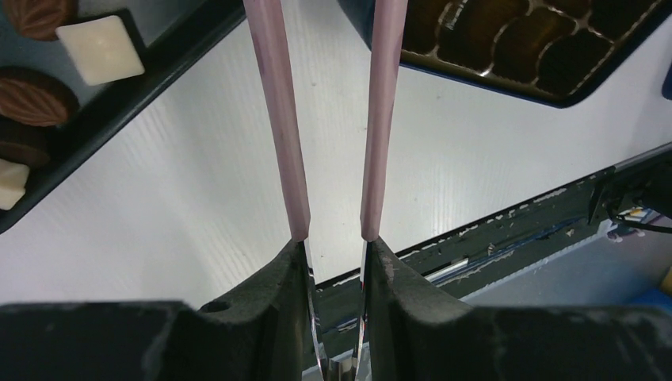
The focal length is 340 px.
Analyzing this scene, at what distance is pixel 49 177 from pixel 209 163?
3.26 inches

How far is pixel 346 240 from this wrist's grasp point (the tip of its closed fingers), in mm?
164

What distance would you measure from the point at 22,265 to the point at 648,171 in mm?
631

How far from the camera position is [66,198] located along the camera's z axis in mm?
206

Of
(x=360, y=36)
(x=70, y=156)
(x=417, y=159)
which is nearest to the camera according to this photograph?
(x=70, y=156)

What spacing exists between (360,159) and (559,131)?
219mm

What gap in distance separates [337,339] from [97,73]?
12.90 inches

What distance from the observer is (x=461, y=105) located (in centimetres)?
27.9

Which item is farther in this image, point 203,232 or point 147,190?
point 203,232

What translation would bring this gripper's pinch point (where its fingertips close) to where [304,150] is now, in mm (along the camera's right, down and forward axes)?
(-25, -48, 99)

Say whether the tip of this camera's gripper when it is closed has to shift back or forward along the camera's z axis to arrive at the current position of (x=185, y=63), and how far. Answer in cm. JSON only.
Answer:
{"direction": "forward", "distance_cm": 2.0}

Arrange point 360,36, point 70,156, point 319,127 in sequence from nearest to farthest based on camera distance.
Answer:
point 70,156, point 360,36, point 319,127

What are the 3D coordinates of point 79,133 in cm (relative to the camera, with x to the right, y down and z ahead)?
(-13.7, -3.0, 17.8)

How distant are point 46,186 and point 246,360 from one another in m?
0.186

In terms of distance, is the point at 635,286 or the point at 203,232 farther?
the point at 635,286

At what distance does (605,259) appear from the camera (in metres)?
0.537

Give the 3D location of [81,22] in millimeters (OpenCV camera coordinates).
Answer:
(-118, -77, 154)

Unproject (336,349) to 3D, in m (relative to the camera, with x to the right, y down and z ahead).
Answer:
(-0.006, 0.178, 0.386)

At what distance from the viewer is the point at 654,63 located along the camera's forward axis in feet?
1.115

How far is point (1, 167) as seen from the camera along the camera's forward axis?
167 millimetres

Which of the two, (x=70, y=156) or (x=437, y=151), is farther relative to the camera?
(x=437, y=151)

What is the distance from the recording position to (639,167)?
1.385ft

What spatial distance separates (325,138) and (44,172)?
16.3 cm

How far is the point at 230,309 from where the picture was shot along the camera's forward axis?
2.62 inches

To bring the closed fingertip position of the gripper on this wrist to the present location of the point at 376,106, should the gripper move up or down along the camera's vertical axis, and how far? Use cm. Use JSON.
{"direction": "up", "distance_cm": 4.1}

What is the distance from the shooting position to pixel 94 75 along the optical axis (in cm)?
16.5

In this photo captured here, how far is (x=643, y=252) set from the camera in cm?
58.1
